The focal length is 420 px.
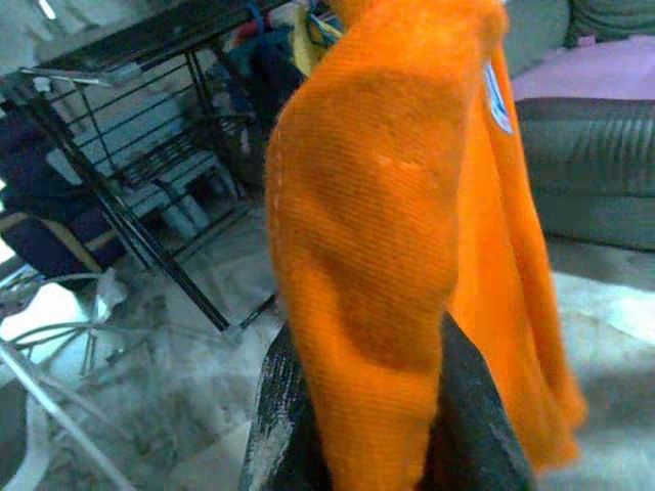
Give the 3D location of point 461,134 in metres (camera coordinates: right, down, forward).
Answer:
(0.019, -0.016, 0.061)

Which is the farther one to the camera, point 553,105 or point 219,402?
point 219,402

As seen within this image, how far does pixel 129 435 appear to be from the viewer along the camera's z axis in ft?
3.662

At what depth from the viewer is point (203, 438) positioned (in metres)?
1.023

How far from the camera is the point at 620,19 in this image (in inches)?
41.78

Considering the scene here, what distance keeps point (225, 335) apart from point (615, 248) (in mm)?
1089

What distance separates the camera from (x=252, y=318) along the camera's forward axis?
128.8cm

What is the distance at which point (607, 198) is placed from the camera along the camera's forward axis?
92.9 cm

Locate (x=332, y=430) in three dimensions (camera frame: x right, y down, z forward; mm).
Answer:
(0, 26, 57)

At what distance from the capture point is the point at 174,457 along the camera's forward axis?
1.007m

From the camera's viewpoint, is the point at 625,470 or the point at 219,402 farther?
the point at 219,402

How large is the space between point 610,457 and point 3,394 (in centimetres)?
117.8

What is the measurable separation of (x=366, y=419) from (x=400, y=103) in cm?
4.3

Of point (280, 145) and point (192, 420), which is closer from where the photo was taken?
point (280, 145)

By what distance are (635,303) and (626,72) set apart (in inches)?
20.06

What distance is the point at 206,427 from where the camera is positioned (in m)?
1.048

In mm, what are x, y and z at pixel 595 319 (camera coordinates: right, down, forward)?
(600, 171, 931)

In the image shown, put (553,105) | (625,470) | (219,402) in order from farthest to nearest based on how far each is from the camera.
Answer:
1. (219,402)
2. (553,105)
3. (625,470)

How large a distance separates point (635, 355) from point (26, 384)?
1.230 meters

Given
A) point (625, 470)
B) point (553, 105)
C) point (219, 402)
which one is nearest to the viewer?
point (625, 470)

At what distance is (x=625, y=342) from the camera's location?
2.869 feet

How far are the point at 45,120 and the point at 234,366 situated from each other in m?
0.842

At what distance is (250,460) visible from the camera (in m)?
0.060
